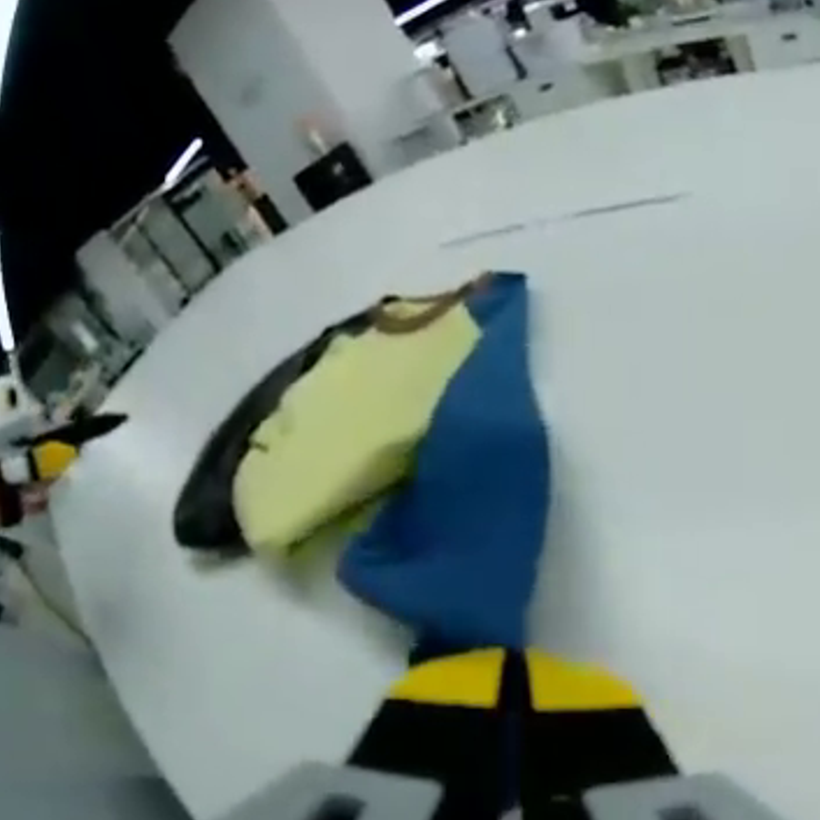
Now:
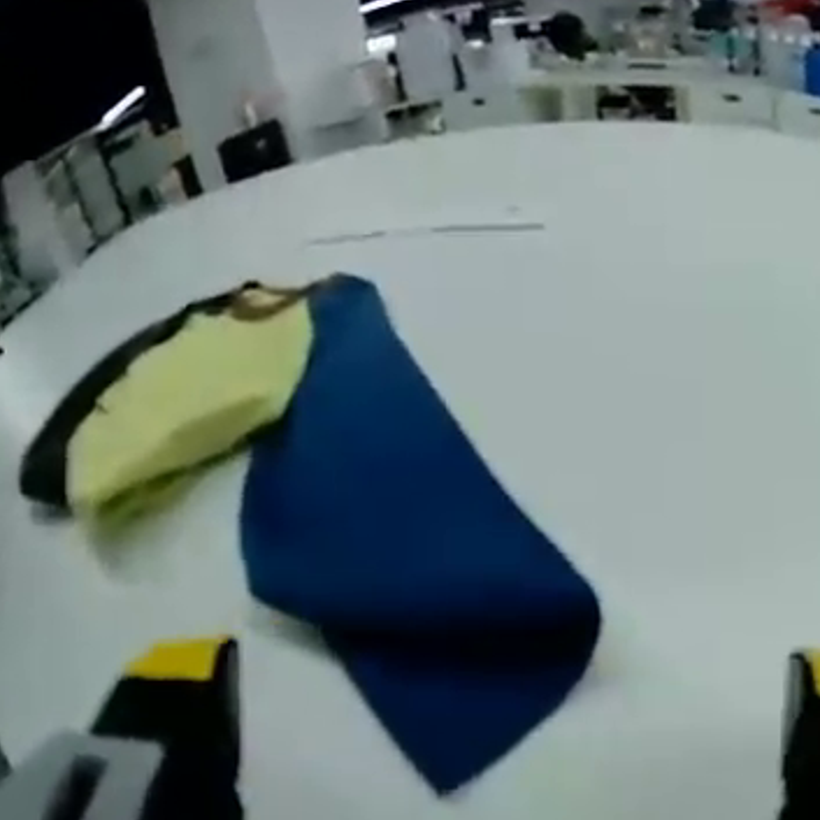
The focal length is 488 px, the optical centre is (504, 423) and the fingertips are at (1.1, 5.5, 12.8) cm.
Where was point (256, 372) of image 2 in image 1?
[426, 381]
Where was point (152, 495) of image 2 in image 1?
[339, 524]
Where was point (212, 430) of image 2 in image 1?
[396, 445]
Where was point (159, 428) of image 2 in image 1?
[334, 454]
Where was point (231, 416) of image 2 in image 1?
[412, 428]
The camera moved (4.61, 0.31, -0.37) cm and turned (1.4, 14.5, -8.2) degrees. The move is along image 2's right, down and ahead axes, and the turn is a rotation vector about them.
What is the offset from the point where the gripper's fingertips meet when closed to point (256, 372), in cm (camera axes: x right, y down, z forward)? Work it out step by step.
Match in image 1: (426, 381)
Lens distortion: too large to triangulate
Depth ≈ 30.0 cm
Right of the camera ≈ -16.8 cm
Down from the camera ≈ -3.4 cm
Offset = (right, down, depth) − fingertips = (-16.8, -3.4, 30.0) − (1.1, 5.5, 12.8) = (-17.9, -8.9, 17.2) cm
Between the fingers? no
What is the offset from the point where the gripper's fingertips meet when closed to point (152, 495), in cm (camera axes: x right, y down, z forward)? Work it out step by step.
Match in image 1: (339, 524)
Lens distortion: too large to triangulate
Depth ≈ 23.5 cm
Right of the camera ≈ -21.2 cm
Down from the camera ≈ 4.4 cm
Offset = (right, down, depth) − fingertips = (-21.2, 4.4, 23.5) − (1.1, 5.5, 12.8) = (-22.3, -1.1, 10.7) cm
Between the fingers? no
